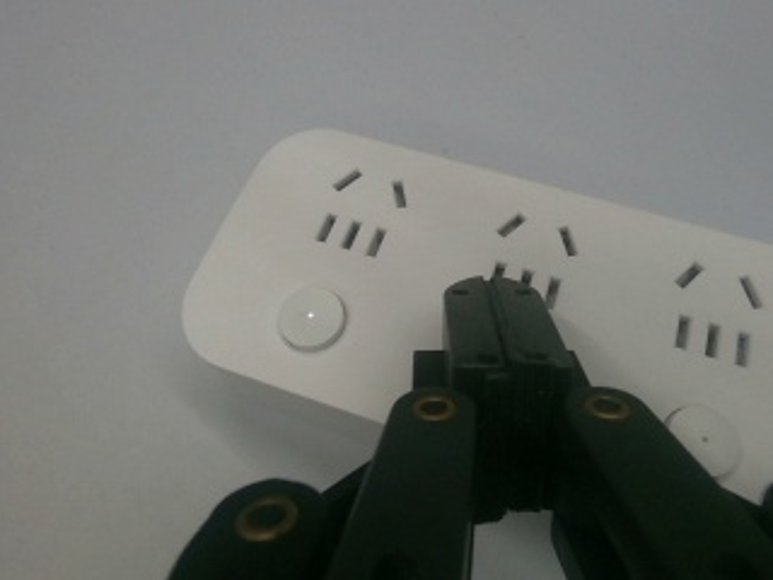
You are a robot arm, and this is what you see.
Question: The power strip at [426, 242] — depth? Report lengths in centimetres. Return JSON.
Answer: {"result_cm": 12.3}

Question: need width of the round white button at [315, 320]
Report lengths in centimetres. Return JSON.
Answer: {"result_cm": 1.4}

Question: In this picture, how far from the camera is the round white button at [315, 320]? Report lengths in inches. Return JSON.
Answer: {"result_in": 4.5}

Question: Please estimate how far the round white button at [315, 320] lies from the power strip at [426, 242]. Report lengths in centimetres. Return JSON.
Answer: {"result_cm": 3.1}

